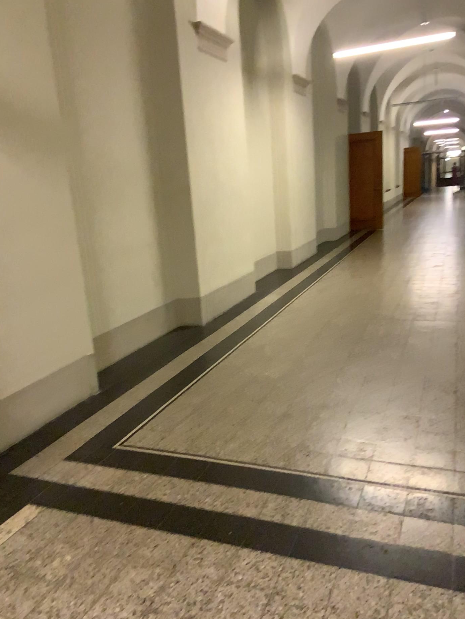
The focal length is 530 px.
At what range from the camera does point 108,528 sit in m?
2.39

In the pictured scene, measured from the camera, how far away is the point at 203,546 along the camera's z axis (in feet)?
7.30

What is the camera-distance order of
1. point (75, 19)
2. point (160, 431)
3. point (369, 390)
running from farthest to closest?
point (75, 19) → point (369, 390) → point (160, 431)

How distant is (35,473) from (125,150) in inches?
118

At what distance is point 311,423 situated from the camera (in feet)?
10.7

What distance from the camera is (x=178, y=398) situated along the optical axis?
378 cm

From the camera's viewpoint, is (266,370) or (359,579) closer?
(359,579)

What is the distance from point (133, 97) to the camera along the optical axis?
487 centimetres

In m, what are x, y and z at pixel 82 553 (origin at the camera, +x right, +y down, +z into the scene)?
(-0.62, 1.02, 2.23)

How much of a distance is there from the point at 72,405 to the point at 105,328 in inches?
38.3

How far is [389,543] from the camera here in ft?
7.08

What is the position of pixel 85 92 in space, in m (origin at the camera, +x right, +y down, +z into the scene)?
(-1.17, -1.73, 4.24)

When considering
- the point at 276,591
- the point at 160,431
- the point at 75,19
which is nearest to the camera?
the point at 276,591

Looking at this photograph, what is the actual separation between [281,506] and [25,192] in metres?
2.37

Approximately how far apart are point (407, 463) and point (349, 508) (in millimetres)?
510

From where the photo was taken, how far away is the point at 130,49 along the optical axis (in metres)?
4.78

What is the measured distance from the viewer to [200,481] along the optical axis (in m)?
2.73

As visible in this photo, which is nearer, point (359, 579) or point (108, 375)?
point (359, 579)

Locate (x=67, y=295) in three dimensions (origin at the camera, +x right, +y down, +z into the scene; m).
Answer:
(-1.15, -0.10, 3.73)

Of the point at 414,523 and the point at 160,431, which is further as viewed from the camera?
the point at 160,431

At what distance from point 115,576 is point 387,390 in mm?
2242

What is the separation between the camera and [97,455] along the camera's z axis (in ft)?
9.96

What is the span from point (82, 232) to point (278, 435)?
90.6 inches
